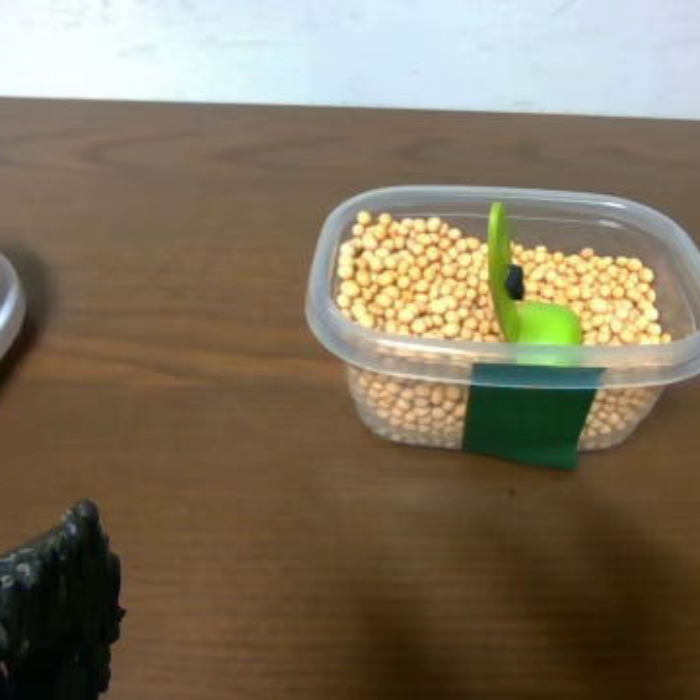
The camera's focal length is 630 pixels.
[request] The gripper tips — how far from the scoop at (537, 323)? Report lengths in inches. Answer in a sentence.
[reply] The distance from the fingertips to the scoop at (537, 323) is 6.0 inches.
